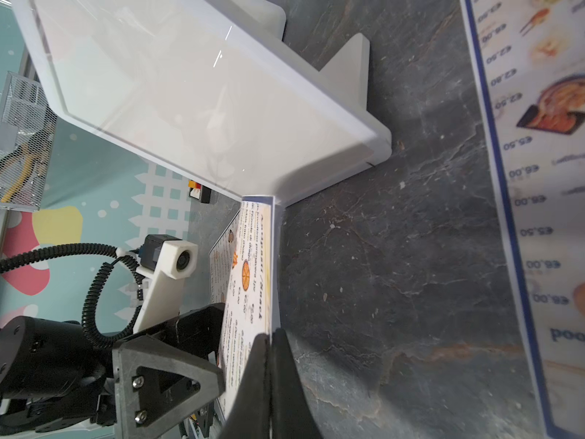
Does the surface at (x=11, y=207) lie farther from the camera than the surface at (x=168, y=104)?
Yes.
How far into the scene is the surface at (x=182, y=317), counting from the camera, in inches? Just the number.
8.9
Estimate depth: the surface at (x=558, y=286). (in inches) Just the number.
4.2
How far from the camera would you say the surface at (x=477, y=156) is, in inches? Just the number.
5.2
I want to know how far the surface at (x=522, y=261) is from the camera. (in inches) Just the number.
4.6
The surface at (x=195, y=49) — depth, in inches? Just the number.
4.9
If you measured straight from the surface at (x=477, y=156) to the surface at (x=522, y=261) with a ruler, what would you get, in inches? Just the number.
1.9
